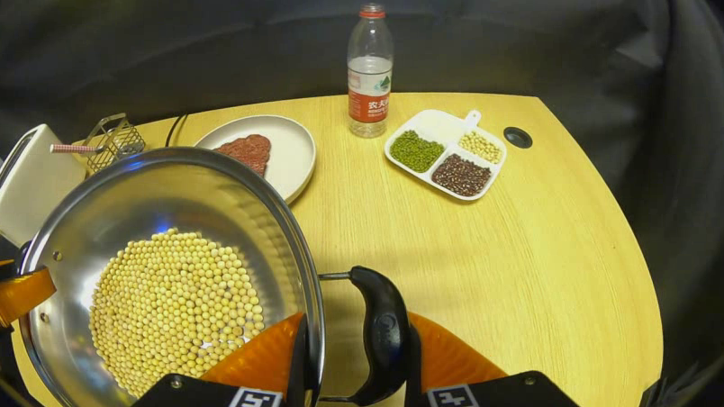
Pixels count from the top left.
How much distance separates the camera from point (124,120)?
I'd say 0.341 meters.

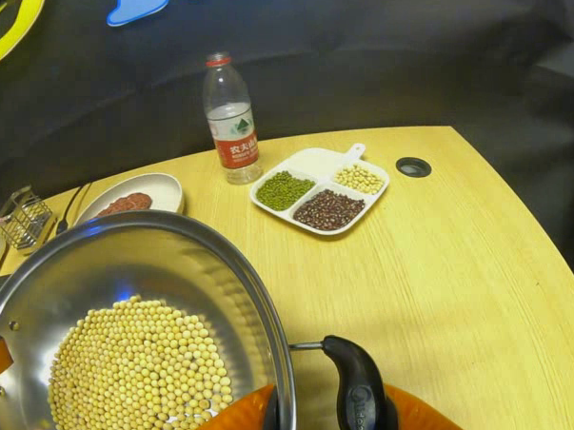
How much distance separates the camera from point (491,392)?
I'd say 0.178 meters.

